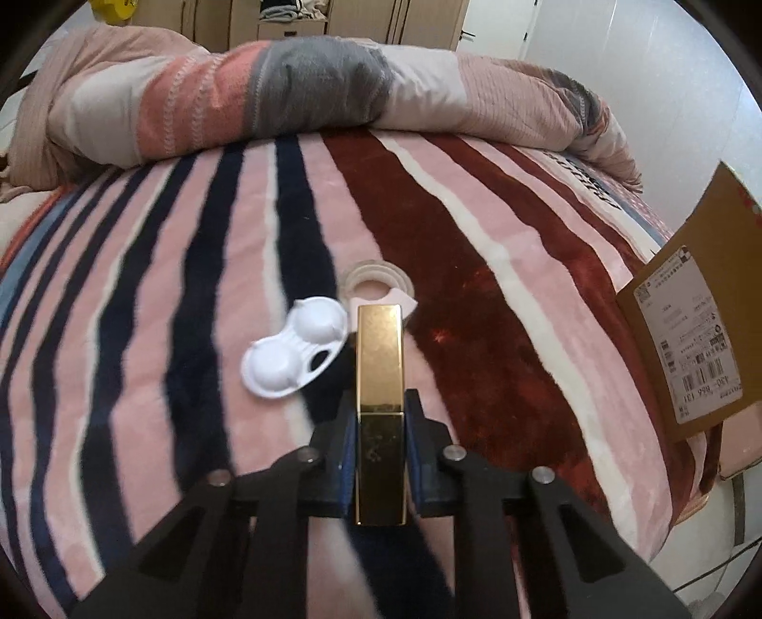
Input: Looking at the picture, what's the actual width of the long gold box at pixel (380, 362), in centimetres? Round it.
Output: 2 cm
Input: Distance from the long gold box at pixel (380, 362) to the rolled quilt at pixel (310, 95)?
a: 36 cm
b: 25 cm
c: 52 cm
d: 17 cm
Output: a
